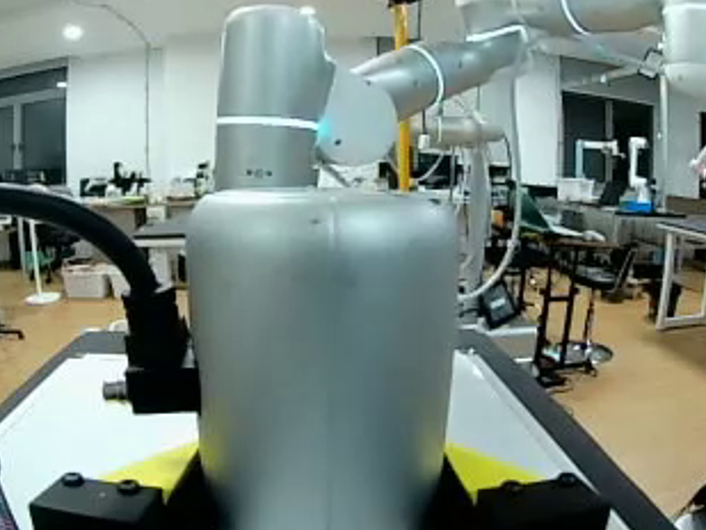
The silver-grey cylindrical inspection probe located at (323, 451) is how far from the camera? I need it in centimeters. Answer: The silver-grey cylindrical inspection probe located at (323, 451) sits about 8.2 centimeters away.
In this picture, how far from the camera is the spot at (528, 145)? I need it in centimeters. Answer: 524.4 centimeters from the camera.
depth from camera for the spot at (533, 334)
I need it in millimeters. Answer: 2112 millimeters, roughly.
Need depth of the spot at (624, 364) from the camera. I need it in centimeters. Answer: It's roughly 241.8 centimeters from the lens.
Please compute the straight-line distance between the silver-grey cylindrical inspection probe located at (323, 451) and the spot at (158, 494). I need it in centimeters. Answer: Roughly 3.4 centimeters.
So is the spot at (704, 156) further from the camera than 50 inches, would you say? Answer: Yes
